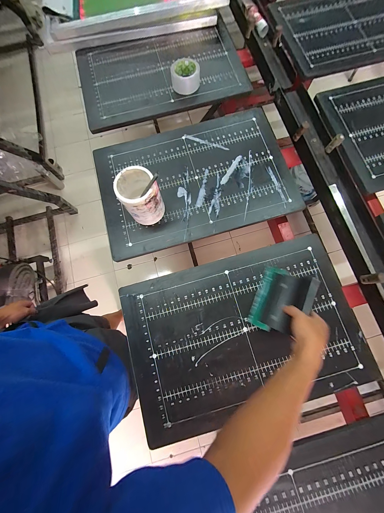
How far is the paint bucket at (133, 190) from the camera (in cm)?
50.7
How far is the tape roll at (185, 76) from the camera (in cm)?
65.3
